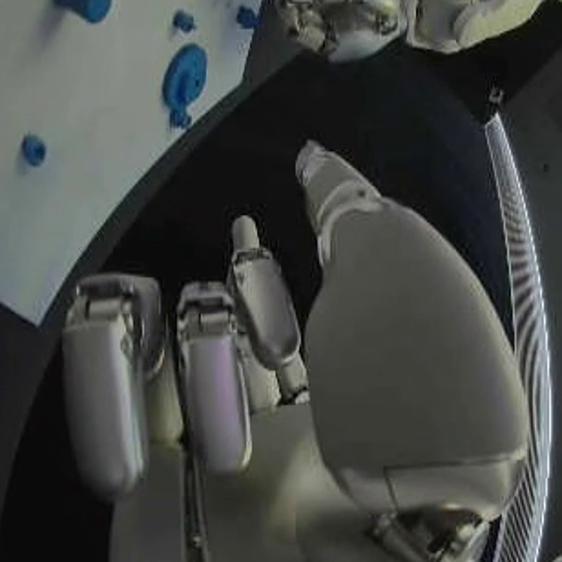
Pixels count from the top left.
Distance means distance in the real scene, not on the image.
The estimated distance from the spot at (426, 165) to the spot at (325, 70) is 665 millimeters.
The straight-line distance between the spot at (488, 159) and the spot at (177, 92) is 2298 millimeters.
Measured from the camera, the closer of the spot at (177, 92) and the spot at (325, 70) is the spot at (177, 92).
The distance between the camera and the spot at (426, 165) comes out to 1087 millimeters.
